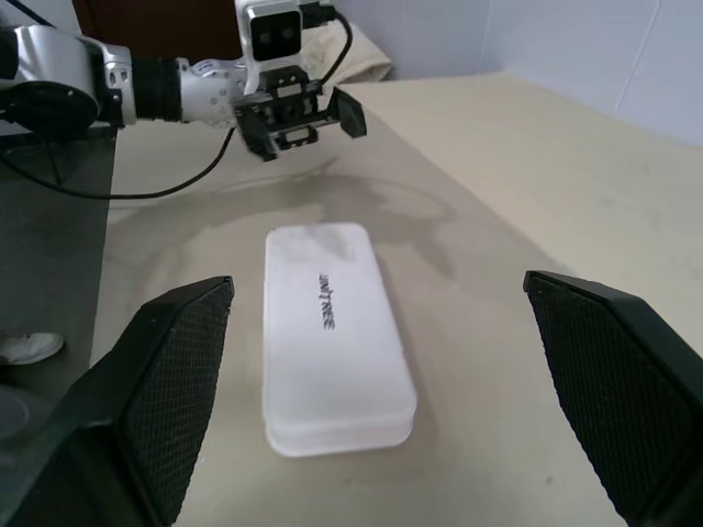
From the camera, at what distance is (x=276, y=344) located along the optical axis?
10.80 inches

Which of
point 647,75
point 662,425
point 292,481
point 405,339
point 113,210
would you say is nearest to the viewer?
point 662,425

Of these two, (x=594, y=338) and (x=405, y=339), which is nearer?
(x=594, y=338)

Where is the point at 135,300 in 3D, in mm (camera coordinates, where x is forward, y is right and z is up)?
(340, -165, -30)

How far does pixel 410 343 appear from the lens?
0.312 meters

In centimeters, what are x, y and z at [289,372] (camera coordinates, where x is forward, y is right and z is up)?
(25.5, -3.3, -6.5)

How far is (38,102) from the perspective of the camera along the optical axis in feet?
1.047

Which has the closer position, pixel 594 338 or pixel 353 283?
pixel 594 338

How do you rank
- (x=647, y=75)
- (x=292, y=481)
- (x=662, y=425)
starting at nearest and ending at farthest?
(x=662, y=425) → (x=292, y=481) → (x=647, y=75)

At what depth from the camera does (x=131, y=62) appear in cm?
36.4

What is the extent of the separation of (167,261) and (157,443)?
0.345 m

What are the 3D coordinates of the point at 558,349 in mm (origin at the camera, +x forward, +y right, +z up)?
(88, 43, -18)

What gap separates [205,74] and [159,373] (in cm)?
38.2

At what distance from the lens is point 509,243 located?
16.37 inches

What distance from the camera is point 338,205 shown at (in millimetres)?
457

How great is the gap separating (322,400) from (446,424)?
0.077m

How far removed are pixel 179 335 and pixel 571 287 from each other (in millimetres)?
73

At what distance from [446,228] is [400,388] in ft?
0.731

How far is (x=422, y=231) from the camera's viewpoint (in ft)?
1.400

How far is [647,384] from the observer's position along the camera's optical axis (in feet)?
0.208

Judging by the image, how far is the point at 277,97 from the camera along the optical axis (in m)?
0.344

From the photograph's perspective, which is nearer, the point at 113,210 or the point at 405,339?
the point at 405,339

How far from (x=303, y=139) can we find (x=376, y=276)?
13.8 cm
